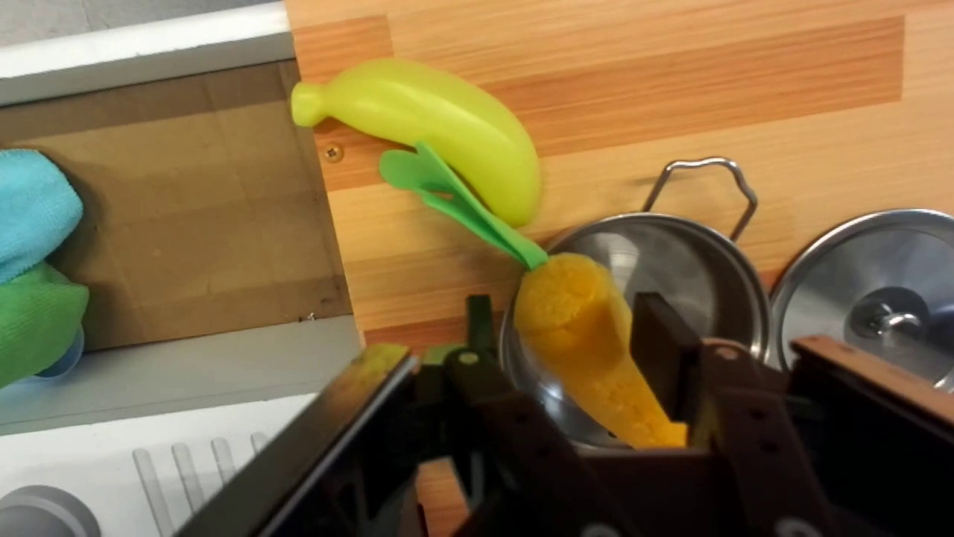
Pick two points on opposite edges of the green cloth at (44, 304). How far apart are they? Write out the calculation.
Real size ~ 5.9 cm
Opposite edges: (44, 262), (44, 368)
Size in pixels = 368 - 262 = 106 px
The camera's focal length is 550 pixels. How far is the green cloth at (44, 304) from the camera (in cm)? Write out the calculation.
Distance = focal length * real size / size in pixels = 550 * 5.9 / 106 = 30.6 cm
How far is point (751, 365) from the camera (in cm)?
11.6
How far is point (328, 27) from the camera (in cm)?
20.9
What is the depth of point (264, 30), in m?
0.222
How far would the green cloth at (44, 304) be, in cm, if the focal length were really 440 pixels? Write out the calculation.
Distance = focal length * real size / size in pixels = 440 * 5.9 / 106 = 24.5 cm
